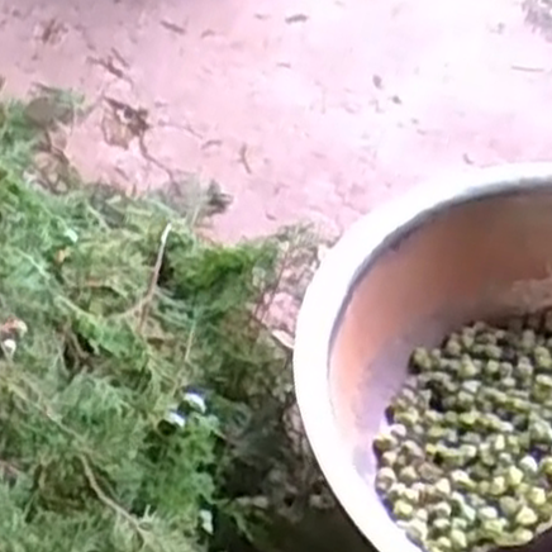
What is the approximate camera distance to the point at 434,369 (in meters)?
0.891

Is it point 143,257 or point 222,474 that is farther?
point 143,257

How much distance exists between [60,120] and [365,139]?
36.0cm

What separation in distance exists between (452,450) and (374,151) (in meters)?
0.396

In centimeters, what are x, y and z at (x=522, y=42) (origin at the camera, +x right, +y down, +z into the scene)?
(31.6, -30.1, 126.5)

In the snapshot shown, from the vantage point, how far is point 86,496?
0.630m

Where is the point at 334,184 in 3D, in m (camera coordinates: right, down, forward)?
(0.064, -0.101, 1.078)

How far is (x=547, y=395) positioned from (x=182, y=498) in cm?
33.7

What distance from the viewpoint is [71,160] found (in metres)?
1.114

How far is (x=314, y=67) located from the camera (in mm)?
1221

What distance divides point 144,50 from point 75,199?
345 mm

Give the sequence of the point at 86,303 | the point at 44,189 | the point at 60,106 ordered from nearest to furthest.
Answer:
the point at 86,303 → the point at 44,189 → the point at 60,106

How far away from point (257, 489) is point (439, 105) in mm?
580

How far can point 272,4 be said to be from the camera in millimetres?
1304

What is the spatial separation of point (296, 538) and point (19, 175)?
0.467 meters

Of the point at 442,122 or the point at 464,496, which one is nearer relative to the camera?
the point at 464,496

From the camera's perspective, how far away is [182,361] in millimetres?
835

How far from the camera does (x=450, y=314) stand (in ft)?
3.025

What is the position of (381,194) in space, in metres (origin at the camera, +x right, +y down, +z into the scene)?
(0.115, -0.090, 1.074)

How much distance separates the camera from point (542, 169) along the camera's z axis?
87.8 cm

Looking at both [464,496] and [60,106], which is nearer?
[464,496]

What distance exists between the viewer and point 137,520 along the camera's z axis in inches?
25.07

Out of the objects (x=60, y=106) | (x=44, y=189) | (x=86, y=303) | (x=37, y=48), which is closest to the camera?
(x=86, y=303)
